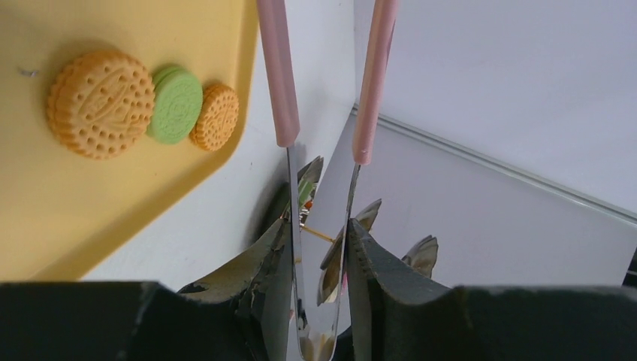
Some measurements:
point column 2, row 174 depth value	11.8 cm
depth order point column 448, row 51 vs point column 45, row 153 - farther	point column 448, row 51
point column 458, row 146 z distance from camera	99.6 cm
